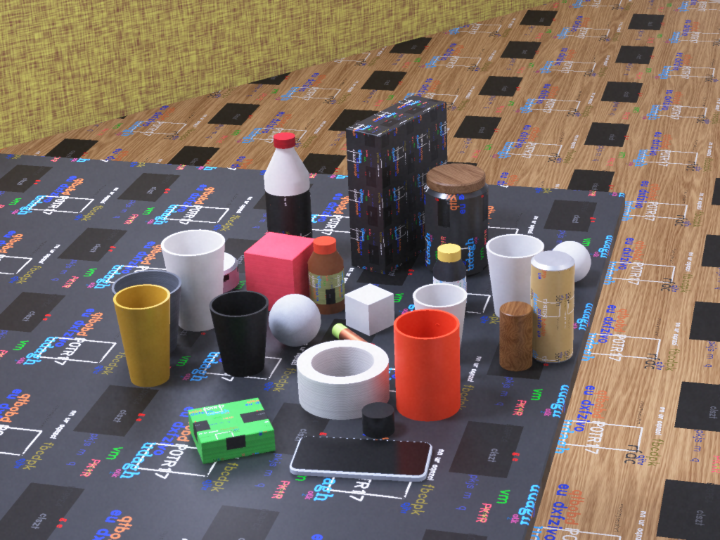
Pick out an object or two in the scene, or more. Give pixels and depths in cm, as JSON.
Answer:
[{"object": "can", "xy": [553, 306], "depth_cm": 194.9}]

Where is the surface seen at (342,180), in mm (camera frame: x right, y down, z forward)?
(-27, -143, 2563)

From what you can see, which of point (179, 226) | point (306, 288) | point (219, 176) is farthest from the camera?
point (219, 176)

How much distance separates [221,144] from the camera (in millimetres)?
4941

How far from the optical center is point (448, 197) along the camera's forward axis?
2.17m

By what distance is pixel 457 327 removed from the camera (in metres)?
1.85

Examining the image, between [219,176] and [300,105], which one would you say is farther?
[300,105]

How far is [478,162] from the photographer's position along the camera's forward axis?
4.72 meters

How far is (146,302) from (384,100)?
3345 mm

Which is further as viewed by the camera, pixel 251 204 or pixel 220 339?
pixel 251 204

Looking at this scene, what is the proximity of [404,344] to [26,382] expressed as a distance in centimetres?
49.3

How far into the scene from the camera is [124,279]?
2.06m

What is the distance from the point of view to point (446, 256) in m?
2.08

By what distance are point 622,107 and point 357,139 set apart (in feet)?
10.07

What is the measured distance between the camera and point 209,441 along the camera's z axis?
1797 millimetres

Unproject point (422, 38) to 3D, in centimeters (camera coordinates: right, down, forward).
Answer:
(22.7, -84.4, 586.0)

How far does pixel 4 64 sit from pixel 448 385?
3.34 metres

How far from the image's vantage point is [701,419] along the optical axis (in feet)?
11.01
